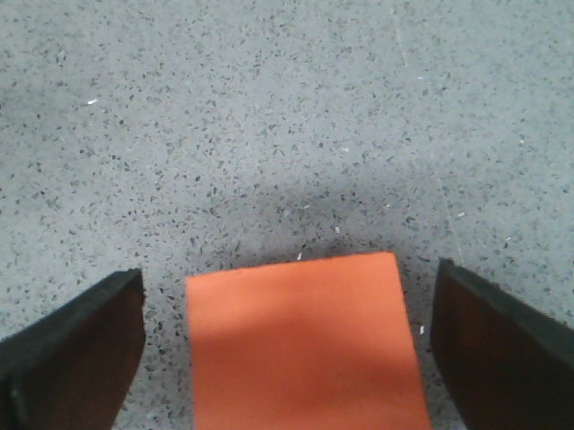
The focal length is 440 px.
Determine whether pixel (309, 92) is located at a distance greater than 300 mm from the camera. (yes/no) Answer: no
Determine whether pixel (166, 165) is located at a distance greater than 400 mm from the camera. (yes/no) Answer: no
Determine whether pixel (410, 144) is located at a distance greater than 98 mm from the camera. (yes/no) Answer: yes
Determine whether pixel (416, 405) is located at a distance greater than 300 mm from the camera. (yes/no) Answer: no
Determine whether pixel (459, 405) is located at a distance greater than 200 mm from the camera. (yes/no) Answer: no
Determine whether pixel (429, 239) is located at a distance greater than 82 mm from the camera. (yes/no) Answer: yes
